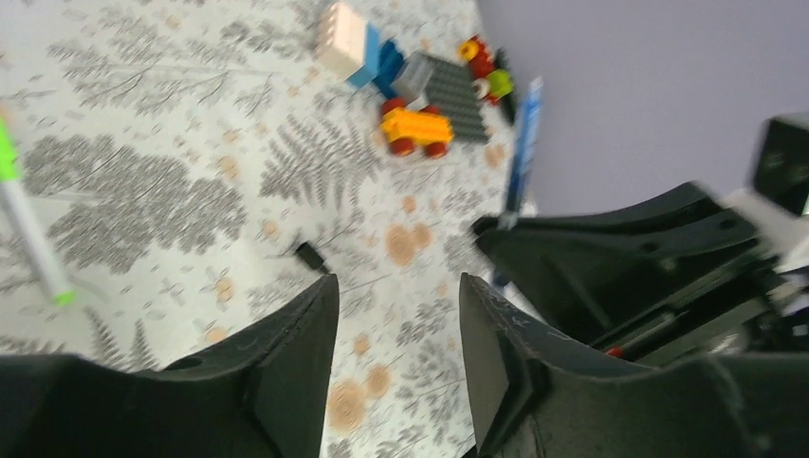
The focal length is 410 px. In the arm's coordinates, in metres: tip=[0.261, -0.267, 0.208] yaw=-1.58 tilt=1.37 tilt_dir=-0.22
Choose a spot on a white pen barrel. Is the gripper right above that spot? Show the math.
White pen barrel: at (18, 205)
Spot straight below the gripper: (190, 340)
Offset right in the picture ≈ -0.106 m
Offset up in the picture ≈ 0.058 m
Picture right, in the arm's axes = (cos(yaw), sin(yaw)) = (cos(-1.58), sin(-1.58)) = (-0.009, -1.000)
Picture up, in the arm's axes = (-sin(yaw), cos(yaw)) = (1.000, -0.009)
Move = offset right × picture right + offset up × picture up = -0.106 × (-0.009, -1.000) + 0.058 × (1.000, -0.009) = (0.059, 0.105) m
Target = tip + move = (0.261, -0.267) + (0.059, 0.105) = (0.320, -0.162) m
Distance to move = √(0.059² + 0.105²) = 0.120 m
Lined up (within 0.02 m)? 0.120 ≥ 0.02, so no
